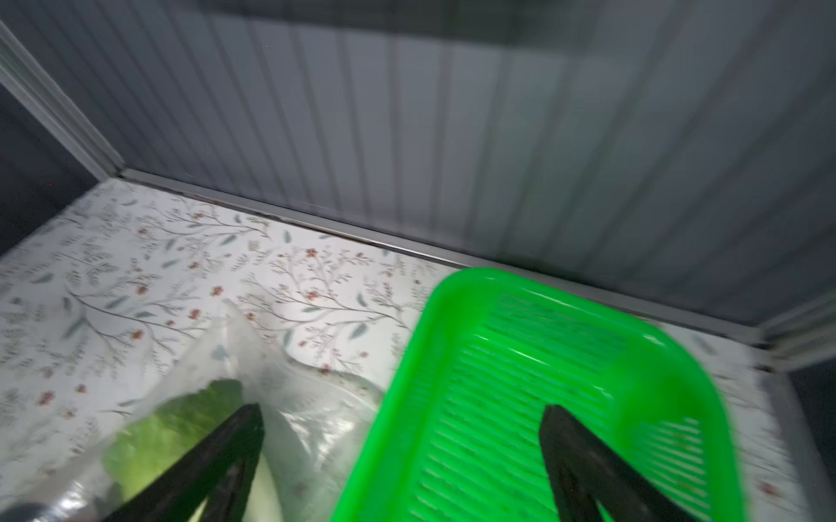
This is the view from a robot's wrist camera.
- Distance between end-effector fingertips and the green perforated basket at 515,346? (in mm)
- Around 311 mm to the green perforated basket at 515,346.
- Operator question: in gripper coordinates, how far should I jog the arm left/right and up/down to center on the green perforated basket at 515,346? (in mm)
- In the tool frame, pointing the fingers straight at the green perforated basket at 515,346 calls for a shift of 144 mm right and 174 mm down.
